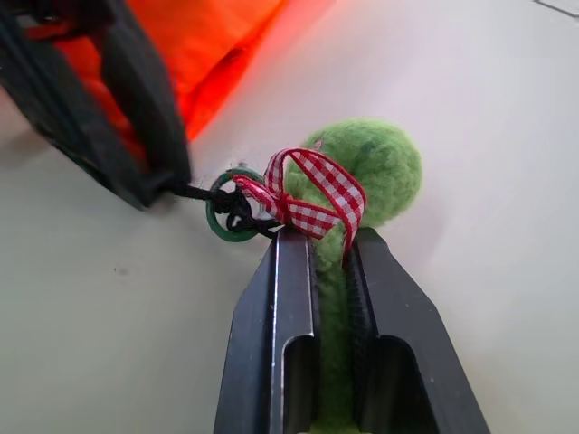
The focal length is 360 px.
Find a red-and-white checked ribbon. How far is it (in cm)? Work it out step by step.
Position in the image: (312, 219)
Edges: (286, 223), (320, 152)
Span in pixels = √((320 − 286)² + (223 − 152)²) = 79 px
Physical span ≈ 1.9 cm
Depth = focal length × physical span / span in pixels = 360 × 1.9 / 79 = 8.7 cm
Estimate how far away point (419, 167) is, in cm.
9.0
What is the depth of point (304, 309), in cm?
6.1
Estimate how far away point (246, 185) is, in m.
0.090
